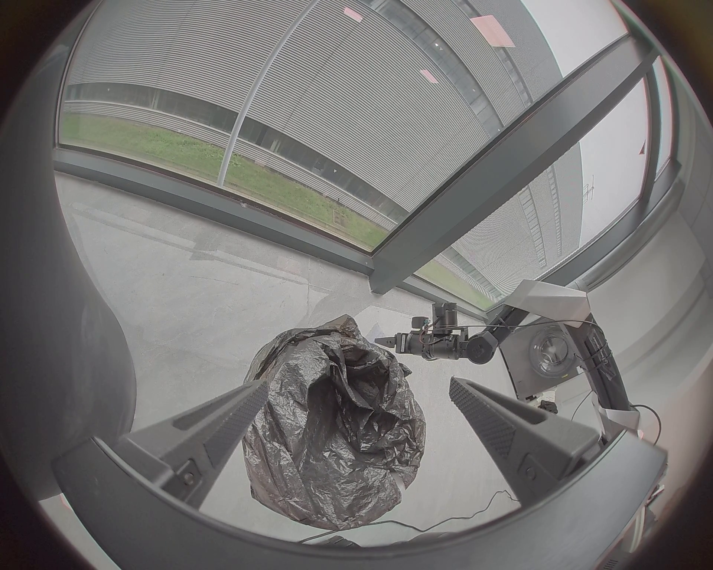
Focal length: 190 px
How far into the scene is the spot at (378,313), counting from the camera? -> Looks like 70.1 centimeters.
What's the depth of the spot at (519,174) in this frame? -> Roughly 36.0 centimeters.
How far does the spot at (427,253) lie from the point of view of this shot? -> Looks like 59.4 centimeters.
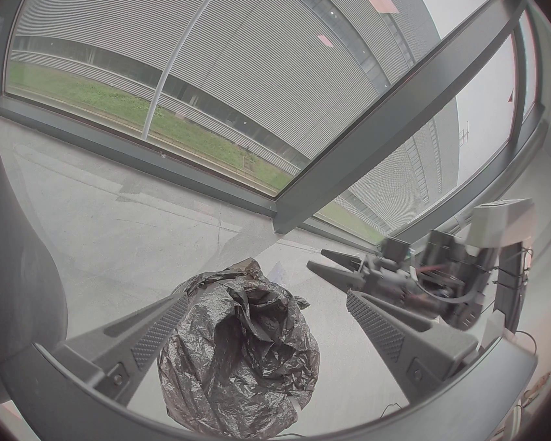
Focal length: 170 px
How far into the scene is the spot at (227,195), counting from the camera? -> Looks like 61.2 centimeters.
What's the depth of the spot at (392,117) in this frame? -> Roughly 42.0 centimeters.
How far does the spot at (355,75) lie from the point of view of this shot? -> Looks like 39.2 centimeters.
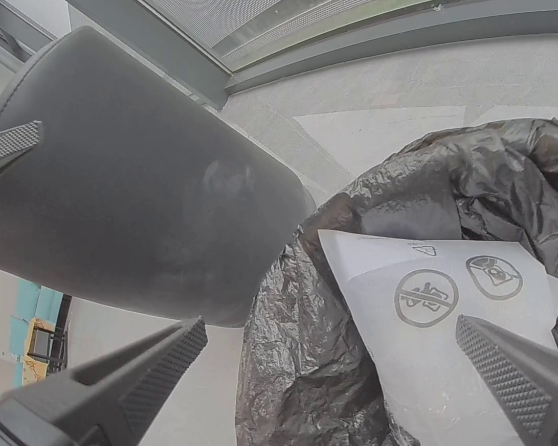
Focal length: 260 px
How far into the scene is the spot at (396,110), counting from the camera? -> Looks like 40.5 centimeters.
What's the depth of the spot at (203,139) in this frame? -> Roughly 29.5 centimeters.
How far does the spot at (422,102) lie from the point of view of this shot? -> Looks like 37.0 centimeters.
